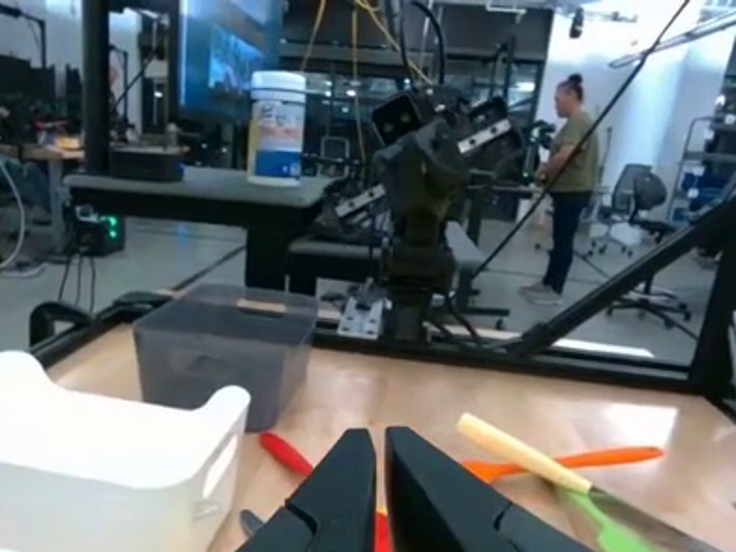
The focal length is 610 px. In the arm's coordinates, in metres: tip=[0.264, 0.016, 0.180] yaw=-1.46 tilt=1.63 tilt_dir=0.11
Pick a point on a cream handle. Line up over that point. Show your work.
Cream handle: at (472, 427)
Going straight down, the gripper lands: below the image
Gap right in the image ≈ 0.132 m
Gap up in the image ≈ 0.361 m
Image right, in the arm's axes = (cos(yaw), sin(yaw)) = (cos(-1.46), sin(-1.46)) = (0.111, -0.994)
Image up, in the arm's axes = (-sin(yaw), cos(yaw)) = (0.994, 0.111)
Move = gap right × image right + gap up × image up = 0.132 × (0.111, -0.994) + 0.361 × (0.994, 0.111) = (0.373, -0.091) m
New position = tip + move = (0.264, 0.016) + (0.373, -0.091) = (0.637, -0.075) m
Length of the move = √(0.373² + (-0.091)²) = 0.384 m
Lined up before the move (within 0.02 m)? 0.384 ≥ 0.02, so no
